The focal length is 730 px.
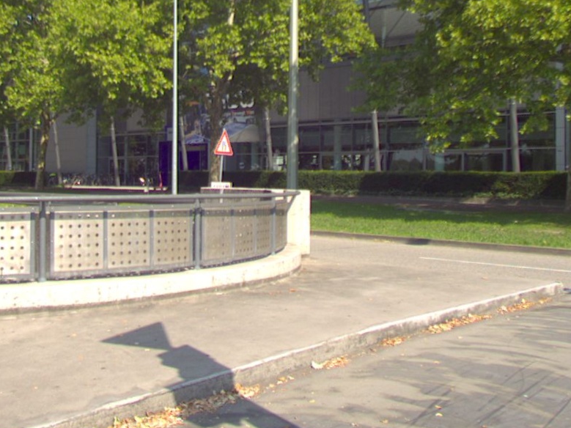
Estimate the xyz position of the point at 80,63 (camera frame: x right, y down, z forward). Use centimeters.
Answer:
(-762, -546, 2632)

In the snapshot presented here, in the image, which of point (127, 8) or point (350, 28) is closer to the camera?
point (127, 8)

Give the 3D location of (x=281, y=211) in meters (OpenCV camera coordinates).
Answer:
(-0.08, -0.04, 9.62)

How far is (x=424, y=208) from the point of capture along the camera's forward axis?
29189 millimetres

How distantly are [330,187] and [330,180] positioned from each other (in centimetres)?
35

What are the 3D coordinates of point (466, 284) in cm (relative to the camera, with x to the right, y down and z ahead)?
(213, 81, 934)

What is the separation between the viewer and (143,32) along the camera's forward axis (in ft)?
86.8

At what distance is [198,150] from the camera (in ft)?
192

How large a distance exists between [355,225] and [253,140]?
27.3 meters

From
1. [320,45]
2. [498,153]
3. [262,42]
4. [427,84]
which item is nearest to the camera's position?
[427,84]

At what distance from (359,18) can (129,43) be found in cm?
1071

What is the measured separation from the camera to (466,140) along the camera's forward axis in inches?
805

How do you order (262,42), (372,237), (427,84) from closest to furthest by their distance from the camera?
(372,237) < (427,84) < (262,42)

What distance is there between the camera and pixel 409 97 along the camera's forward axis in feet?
81.7

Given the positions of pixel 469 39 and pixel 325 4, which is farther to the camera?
pixel 325 4

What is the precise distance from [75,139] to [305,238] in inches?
2324

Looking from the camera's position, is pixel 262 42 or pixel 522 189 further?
pixel 522 189

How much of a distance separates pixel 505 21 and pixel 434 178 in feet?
51.1

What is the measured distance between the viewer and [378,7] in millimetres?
49582

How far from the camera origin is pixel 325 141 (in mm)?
60218

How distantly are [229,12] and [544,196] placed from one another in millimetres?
14711

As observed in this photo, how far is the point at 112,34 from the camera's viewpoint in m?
26.8

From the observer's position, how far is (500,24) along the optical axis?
18683 millimetres
